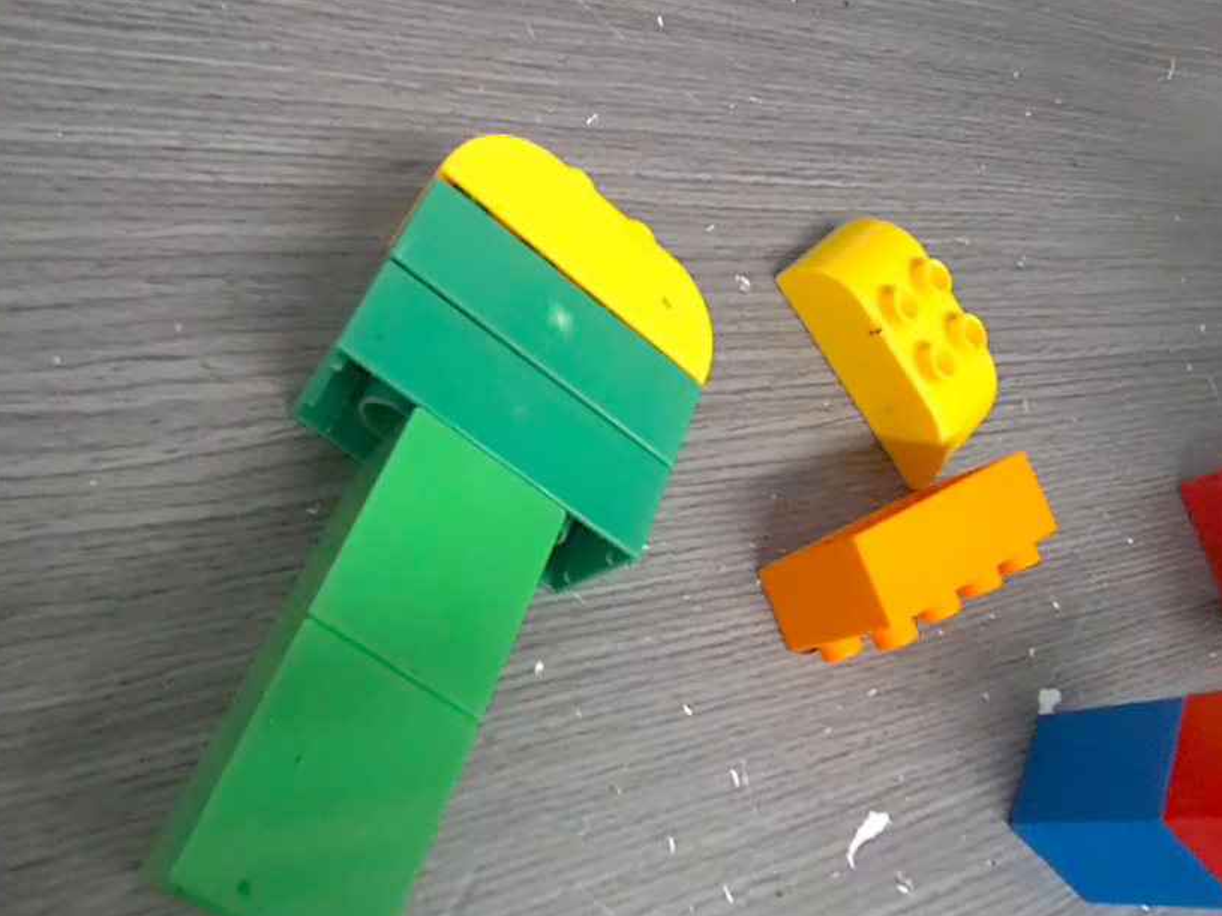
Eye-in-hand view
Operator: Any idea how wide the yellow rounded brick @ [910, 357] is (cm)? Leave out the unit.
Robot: 3.6
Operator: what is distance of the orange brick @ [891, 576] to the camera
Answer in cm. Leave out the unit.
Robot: 20.3
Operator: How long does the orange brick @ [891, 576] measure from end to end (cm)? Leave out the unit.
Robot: 6.7
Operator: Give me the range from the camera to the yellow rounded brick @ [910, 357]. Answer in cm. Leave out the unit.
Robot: 24.4
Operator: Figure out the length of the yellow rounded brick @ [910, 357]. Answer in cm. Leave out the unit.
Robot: 5.7
